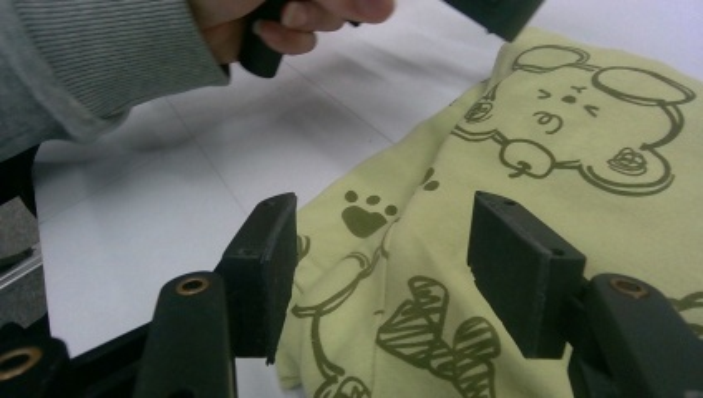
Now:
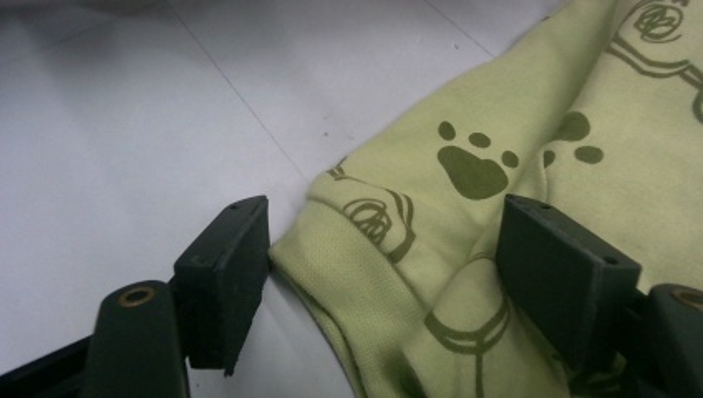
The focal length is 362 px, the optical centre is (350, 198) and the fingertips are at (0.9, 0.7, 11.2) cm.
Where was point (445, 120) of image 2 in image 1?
[350, 189]
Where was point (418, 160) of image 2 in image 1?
[328, 216]
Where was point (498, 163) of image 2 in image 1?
[382, 214]
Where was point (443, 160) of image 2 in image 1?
[345, 215]
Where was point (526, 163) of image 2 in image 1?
[401, 210]
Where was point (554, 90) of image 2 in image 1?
[424, 162]
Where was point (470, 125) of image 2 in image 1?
[368, 190]
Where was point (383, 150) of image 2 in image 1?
[307, 212]
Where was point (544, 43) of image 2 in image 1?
[424, 132]
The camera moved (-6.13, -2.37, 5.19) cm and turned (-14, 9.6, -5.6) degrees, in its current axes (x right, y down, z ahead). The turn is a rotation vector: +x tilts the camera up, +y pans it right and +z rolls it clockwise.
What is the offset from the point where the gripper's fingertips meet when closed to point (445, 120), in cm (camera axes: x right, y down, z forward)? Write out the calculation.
In image 1: (350, 189)
Lens distortion: small
Without the rotation = (350, 189) rotated by (14, -9.6, 5.6) degrees = (293, 94)
Parallax in x = 293 − 445 = -152 px
Pixels from centre = 293 − 350 = -57 px
Depth = (focal length × move right − pixels from centre × move ahead) / parallax = (362 × (-6.13) − (-57) × 5.19) / (-152) = (-2219.06 − (-295.83)) / (-152) = -1923.23 / (-152) = 12.7 cm
Right of the camera = (x − centre x) × depth / focal length = (445 − 350) × 12.7 / 362 = 3.3 cm
Down from the camera = (y − centre y) × depth / focal length = (120 − 198) × 12.7 / 362 = -2.7 cm
From the fingertips = (right, down, depth) − fingertips = (3.3, -2.7, 12.7) − (0.9, 0.7, 11.2) = (2.4, -3.4, 1.5) cm
Between the fingers? no
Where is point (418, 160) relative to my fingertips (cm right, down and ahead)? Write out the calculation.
In image 1: (328, 216)
Lens distortion: small
Without the rotation = (328, 216) rotated by (14, -9.6, 5.6) degrees = (267, 120)
Parallax in x = 267 − 418 = -151 px
Pixels from centre = 267 − 350 = -83 px
Depth = (focal length × move right − pixels from centre × move ahead) / parallax = (362 × (-6.13) − (-83) × 5.19) / (-151) = (-2219.06 − (-430.77)) / (-151) = -1788.29 / (-151) = 11.8 cm
Right of the camera = (x − centre x) × depth / focal length = (418 − 350) × 11.8 / 362 = 2.2 cm
Down from the camera = (y − centre y) × depth / focal length = (160 − 198) × 11.8 / 362 = -1.2 cm
From the fingertips = (right, down, depth) − fingertips = (2.2, -1.2, 11.8) − (0.9, 0.7, 11.2) = (1.3, -1.9, 0.6) cm
Between the fingers? maybe
